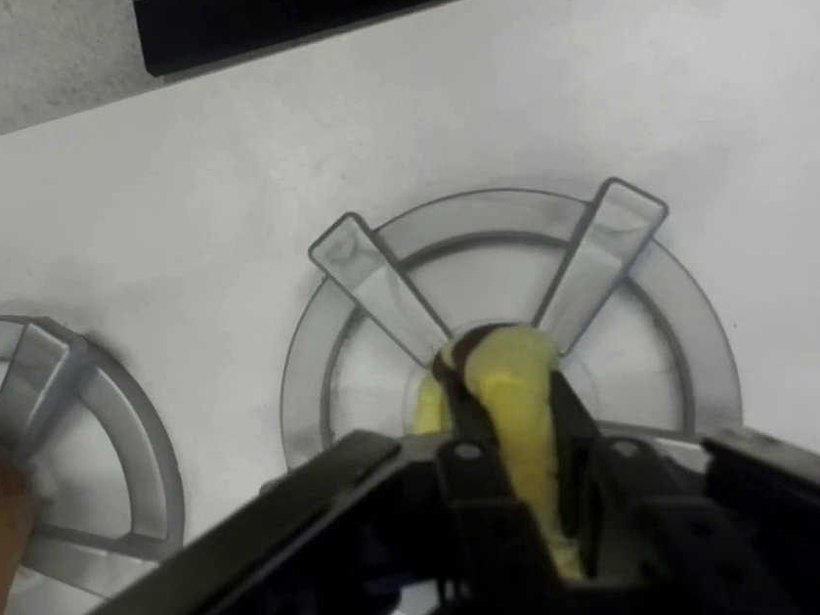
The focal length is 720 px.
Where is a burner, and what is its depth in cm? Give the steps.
Position in the image: (662, 367)
Edge pixels: (298, 326), (717, 319)
Span in pixels = √((717 − 298)² + (326 − 319)²) = 419 px
True span ≈ 11.7 cm
Depth = focal length × true span / span in pixels = 720 × 11.7 / 419 = 20.1 cm
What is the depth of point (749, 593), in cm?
8.5
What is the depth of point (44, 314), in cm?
24.3
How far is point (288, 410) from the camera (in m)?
0.215
